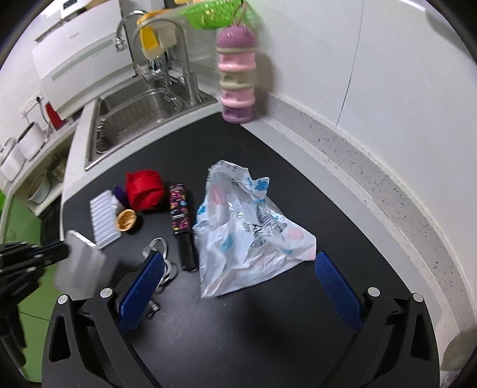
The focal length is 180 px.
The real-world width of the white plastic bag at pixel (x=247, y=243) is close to 12cm.
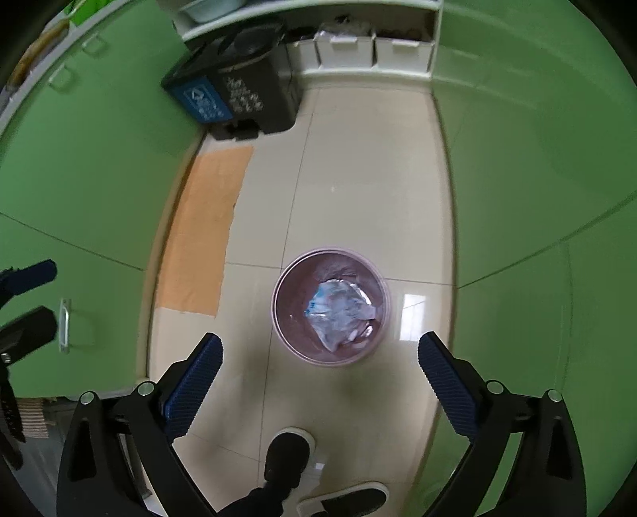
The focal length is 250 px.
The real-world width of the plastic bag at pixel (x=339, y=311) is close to 14cm.
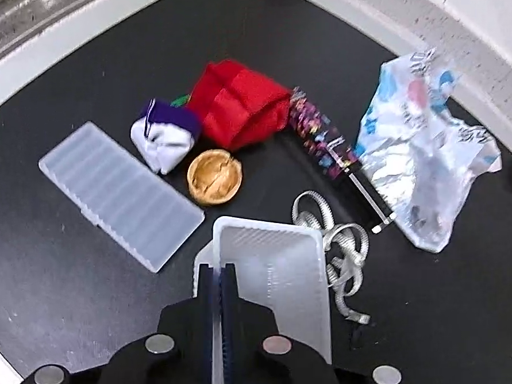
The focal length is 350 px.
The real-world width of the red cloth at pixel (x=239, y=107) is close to 6cm.
